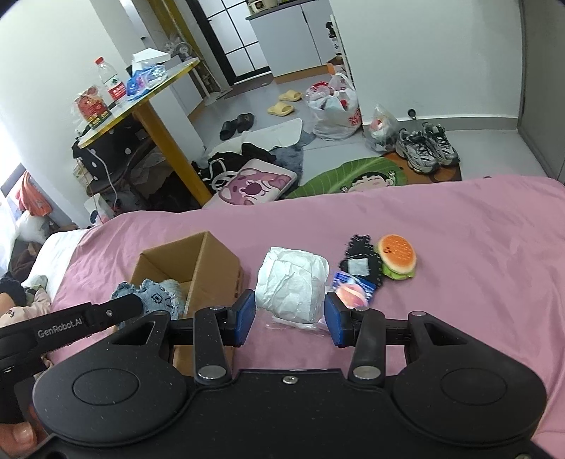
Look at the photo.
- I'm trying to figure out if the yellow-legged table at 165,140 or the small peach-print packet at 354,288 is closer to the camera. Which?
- the small peach-print packet
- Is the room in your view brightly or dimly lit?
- The room is brightly lit.
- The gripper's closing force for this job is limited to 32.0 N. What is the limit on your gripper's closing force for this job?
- My gripper's closing force is limited to 32.0 N.
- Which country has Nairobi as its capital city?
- Nairobi is the capital city of Kenya.
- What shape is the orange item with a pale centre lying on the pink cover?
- Round
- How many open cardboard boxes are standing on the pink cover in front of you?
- One
